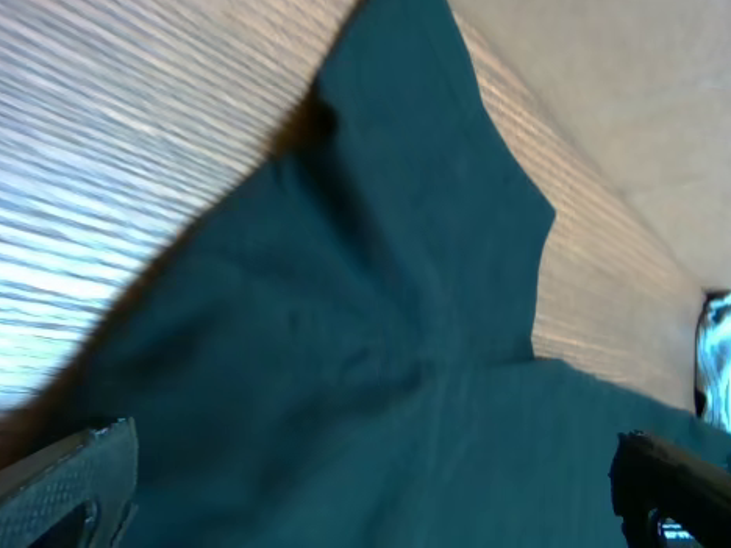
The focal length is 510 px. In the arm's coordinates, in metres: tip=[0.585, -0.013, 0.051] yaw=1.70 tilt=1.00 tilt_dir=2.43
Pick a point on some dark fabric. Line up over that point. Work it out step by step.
Dark fabric: at (330, 381)
Where the gripper would land: (226, 419)
Error right in the picture ≈ 0.039 m
Error up in the picture ≈ 0.007 m
Picture right, in the arm's axes = (cos(yaw), sin(yaw)) = (cos(1.70), sin(1.70)) = (-0.129, 0.992)
Picture up, in the arm's axes = (-sin(yaw), cos(yaw)) = (-0.992, -0.129)
Move = error right · picture right + error up · picture up = 0.039 · (-0.129, 0.992) + 0.007 · (-0.992, -0.129) = (-0.012, 0.038) m
Target = tip + move = (0.585, -0.013) + (-0.012, 0.038) = (0.573, 0.025) m
Length of the move = √((-0.012)² + 0.038²) = 0.040 m
Lined up to begin with (within 0.02 m)? 0.040 ≥ 0.02, so no
